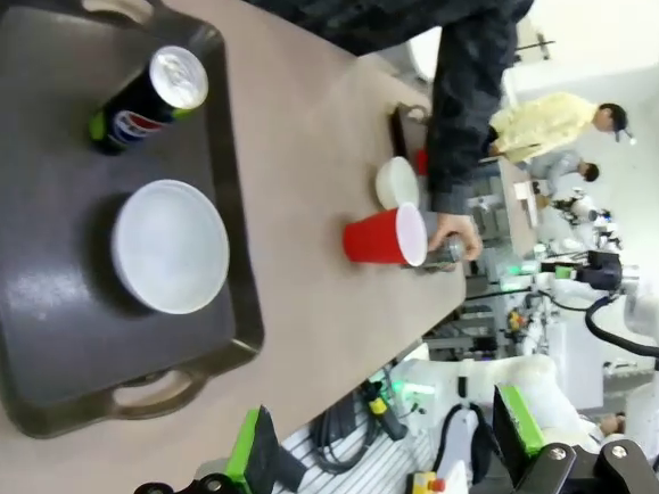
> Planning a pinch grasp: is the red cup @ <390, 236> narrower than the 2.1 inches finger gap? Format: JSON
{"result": false}
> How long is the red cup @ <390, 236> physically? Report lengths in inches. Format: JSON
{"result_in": 5.5}
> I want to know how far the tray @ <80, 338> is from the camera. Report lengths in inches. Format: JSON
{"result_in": 11.5}
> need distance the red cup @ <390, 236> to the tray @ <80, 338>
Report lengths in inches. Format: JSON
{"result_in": 17.6}
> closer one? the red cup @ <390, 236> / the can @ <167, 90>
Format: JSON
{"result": "can"}
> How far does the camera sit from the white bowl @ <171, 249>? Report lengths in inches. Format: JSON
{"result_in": 14.5}
